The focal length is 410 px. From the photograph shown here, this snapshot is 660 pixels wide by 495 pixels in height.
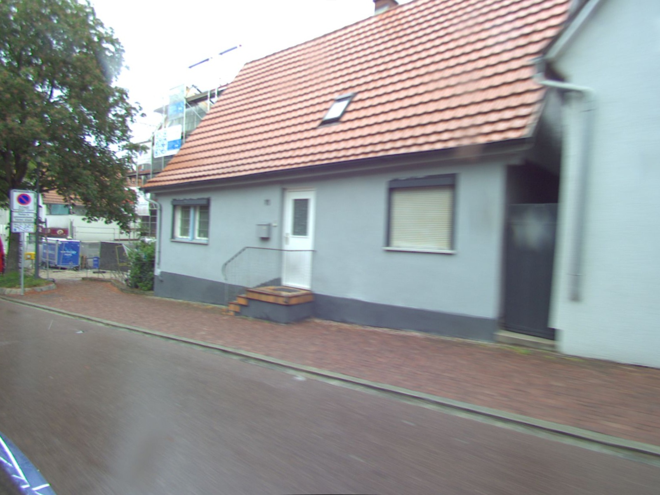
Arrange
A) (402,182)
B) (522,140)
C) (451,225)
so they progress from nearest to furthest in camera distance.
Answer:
1. (522,140)
2. (451,225)
3. (402,182)

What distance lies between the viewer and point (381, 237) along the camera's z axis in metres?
7.08

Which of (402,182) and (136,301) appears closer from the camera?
(402,182)

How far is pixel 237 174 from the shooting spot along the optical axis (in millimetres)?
9480

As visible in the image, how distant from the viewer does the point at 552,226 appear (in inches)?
214

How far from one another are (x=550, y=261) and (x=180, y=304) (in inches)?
346

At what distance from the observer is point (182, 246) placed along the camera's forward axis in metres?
11.4

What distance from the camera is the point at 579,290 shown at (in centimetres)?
498

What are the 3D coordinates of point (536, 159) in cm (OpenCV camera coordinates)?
(320, -132, 633)

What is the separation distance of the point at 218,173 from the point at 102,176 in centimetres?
1086

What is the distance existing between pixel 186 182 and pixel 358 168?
5.70 m

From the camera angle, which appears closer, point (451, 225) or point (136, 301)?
point (451, 225)

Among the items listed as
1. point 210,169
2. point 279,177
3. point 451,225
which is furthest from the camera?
point 210,169

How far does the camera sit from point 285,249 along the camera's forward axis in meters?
8.88

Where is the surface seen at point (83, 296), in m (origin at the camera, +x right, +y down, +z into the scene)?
(-8.18, 1.58, 13.73)

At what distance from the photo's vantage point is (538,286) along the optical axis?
218 inches

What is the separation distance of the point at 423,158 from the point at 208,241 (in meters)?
6.31

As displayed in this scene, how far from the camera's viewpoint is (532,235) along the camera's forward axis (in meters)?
5.60

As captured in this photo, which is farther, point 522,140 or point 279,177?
point 279,177

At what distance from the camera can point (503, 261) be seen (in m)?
5.87

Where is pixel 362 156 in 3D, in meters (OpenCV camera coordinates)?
(0.57, -1.54, 7.18)

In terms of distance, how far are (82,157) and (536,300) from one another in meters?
18.0

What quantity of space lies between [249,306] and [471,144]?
5.12 metres
